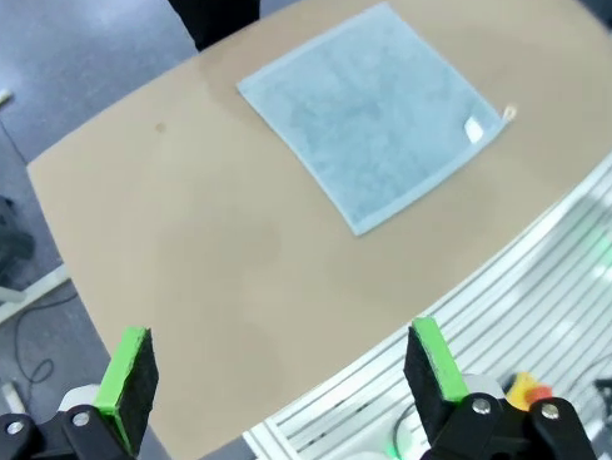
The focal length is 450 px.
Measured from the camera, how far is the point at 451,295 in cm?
79.9

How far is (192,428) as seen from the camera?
2.034ft

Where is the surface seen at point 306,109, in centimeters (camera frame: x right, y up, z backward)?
(0.1, 20.4, -75.5)

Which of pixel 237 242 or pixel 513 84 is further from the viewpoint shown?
pixel 513 84

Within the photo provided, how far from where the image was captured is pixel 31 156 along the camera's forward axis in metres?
1.732

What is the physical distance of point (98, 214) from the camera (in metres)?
0.713

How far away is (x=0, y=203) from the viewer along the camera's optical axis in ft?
5.248

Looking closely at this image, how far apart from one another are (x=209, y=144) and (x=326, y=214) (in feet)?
0.752

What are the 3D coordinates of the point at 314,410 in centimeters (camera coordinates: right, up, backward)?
(1.8, -31.6, -75.8)

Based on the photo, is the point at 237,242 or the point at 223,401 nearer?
the point at 223,401

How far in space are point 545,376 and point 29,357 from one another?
1702 millimetres

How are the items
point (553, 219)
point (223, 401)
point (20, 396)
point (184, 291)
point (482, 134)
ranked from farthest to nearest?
point (20, 396), point (553, 219), point (482, 134), point (184, 291), point (223, 401)

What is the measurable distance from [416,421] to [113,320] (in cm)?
54.1

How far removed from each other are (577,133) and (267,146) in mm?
576

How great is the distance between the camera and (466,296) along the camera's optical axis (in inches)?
31.44

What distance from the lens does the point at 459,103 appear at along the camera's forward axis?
29.65 inches

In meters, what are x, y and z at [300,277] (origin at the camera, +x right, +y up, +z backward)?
(-0.007, -0.071, -0.678)

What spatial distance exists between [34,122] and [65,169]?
1.367 m

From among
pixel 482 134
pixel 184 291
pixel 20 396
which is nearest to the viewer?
pixel 184 291

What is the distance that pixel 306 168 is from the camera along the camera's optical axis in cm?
72.6

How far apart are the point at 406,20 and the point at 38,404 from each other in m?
1.744

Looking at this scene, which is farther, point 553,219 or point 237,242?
point 553,219

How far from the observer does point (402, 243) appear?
0.687 m
